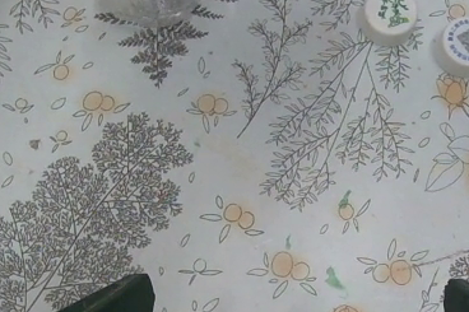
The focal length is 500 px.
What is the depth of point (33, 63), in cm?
26.5
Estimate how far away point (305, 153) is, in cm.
26.4
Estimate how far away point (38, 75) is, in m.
0.264
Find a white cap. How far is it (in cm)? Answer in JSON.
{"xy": [389, 17], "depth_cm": 26.6}
